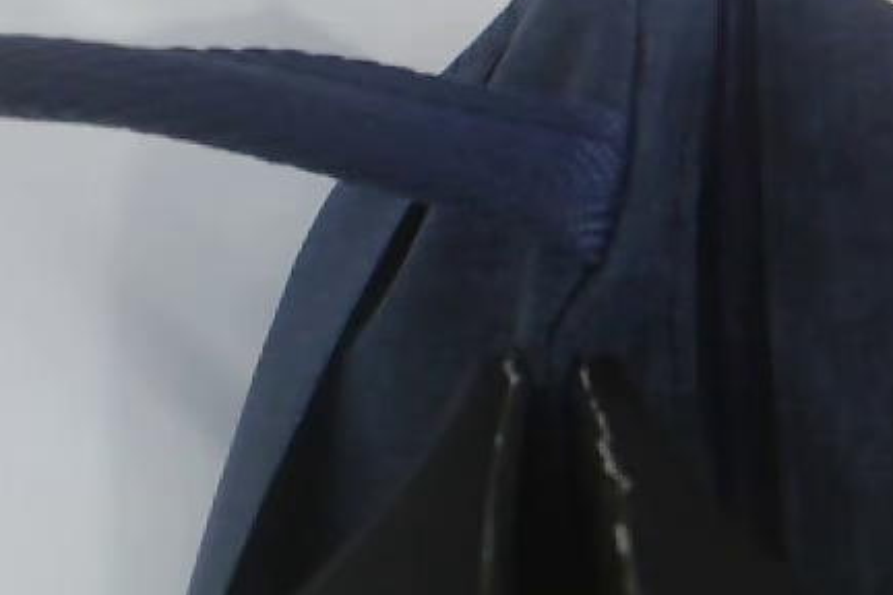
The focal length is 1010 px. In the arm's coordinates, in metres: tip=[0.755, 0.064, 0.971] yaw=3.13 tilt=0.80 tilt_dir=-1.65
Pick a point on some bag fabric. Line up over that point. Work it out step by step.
Bag fabric: pixel (827, 261)
Going straight down, the gripper lands at: (546, 432)
Error right in the image ≈ 0.036 m
Error up in the image ≈ 0.022 m
Image right, in the arm's axes = (cos(yaw), sin(yaw)) = (cos(3.13), sin(3.13)) = (-1.000, 0.012)
Image up, in the arm's axes = (-sin(yaw), cos(yaw)) = (-0.012, -1.000)
Move = error right × image right + error up × image up = 0.036 × (-1.000, 0.012) + 0.022 × (-0.012, -1.000) = (-0.036, -0.022) m
Goal = tip + move = (0.755, 0.064) + (-0.036, -0.022) = (0.719, 0.042) m
Length of the move = √((-0.036)² + (-0.022)²) = 0.042 m
Lined up before the move (within 0.02 m)? 0.042 ≥ 0.02, so no
